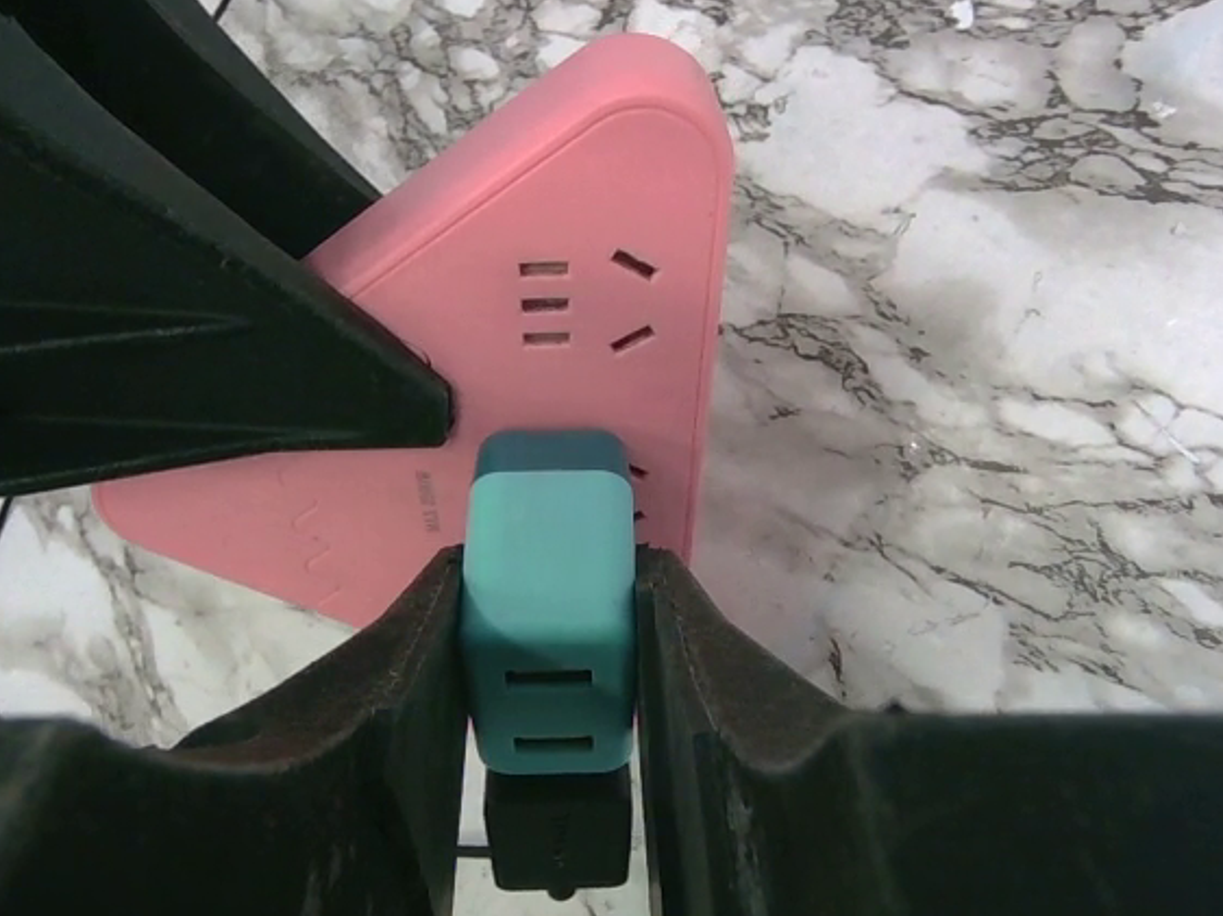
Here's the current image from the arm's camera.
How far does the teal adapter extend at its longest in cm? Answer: 5.5
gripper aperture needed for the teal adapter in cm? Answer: 2.4
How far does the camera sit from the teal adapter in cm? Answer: 12.9
